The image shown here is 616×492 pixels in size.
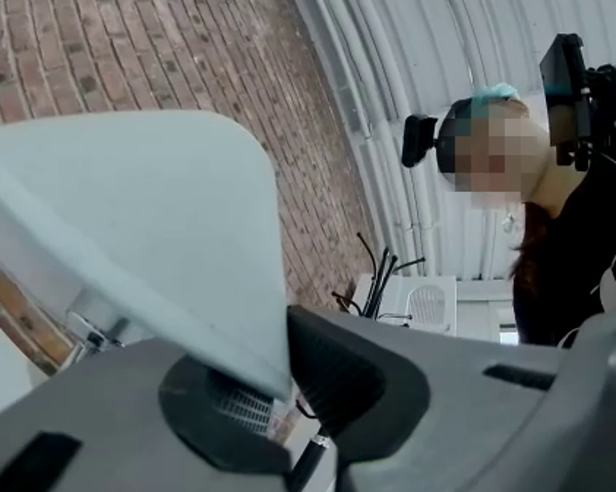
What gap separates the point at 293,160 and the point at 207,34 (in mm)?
599

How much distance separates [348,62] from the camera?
1.082 meters

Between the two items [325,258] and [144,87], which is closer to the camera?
[144,87]

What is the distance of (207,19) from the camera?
457 mm

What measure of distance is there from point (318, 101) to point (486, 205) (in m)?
1.730

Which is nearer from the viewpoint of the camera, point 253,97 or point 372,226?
point 253,97

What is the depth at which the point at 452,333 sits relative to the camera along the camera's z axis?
0.912 meters

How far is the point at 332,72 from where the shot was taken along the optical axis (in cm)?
123.1

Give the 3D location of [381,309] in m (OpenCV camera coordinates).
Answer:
(0.384, 0.341, 1.170)

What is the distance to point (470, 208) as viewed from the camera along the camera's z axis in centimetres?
179.0

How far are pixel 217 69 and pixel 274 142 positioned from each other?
34.6 cm

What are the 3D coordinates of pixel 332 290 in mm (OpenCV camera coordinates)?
(135, 244, 1225)

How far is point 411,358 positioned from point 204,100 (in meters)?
0.724

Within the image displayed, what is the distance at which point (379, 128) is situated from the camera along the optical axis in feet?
4.273

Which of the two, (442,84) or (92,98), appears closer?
(92,98)

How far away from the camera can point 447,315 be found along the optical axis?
38.86 inches

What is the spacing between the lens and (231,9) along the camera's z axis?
1.744 ft

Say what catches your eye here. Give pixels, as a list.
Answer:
- white drum shade (133,220)
